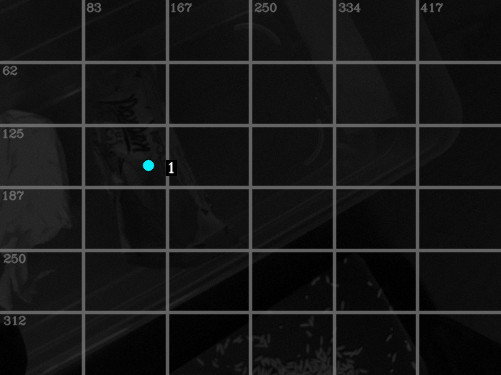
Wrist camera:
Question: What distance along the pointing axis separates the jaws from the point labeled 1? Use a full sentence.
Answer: Moving straight along its axis, the tool tip reaches the level of the point labeled 1 after 5 inches.

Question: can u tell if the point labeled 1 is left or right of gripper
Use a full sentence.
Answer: To reach the point labeled 1, the hand has to go left.

